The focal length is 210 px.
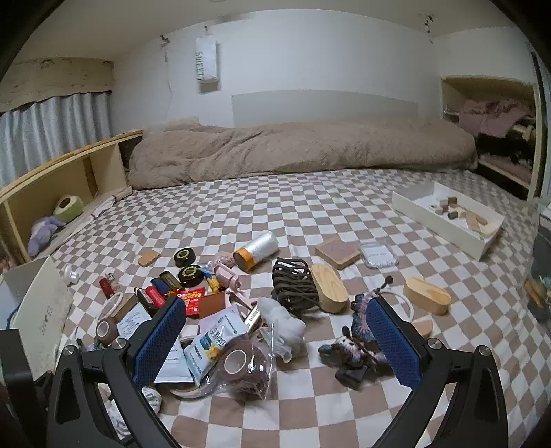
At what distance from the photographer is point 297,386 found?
19.6 cm

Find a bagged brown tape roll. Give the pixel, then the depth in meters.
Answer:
(241, 365), 0.180 meters

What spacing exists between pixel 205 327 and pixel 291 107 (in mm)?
1155

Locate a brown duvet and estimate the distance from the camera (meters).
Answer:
[293, 152], 0.873 meters

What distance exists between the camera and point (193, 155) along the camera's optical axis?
885 millimetres

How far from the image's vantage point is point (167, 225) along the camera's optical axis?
0.584 meters

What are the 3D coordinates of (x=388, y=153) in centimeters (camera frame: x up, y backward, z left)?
(37.5, -80.2, -49.6)

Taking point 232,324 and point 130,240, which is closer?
point 232,324

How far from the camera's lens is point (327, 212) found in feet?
1.843

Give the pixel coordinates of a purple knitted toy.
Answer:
(358,341)

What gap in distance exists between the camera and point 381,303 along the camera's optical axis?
0.098 meters

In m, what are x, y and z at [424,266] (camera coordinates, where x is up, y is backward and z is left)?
(-0.056, -0.342, -0.286)

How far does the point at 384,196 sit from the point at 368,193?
56 mm

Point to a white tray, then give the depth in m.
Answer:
[444, 226], 0.390 m

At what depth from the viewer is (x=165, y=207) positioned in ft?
2.272

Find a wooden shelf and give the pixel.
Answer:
(62, 179)

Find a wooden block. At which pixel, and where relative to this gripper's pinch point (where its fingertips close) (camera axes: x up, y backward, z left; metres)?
(338, 253), offset (0.006, -0.264, -0.114)

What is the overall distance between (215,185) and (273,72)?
74.1 cm

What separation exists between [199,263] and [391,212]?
1.682 ft

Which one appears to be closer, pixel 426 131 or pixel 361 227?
pixel 361 227

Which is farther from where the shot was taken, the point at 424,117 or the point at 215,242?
the point at 424,117

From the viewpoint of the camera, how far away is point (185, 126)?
3.065ft

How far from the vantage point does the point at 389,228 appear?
46.8cm
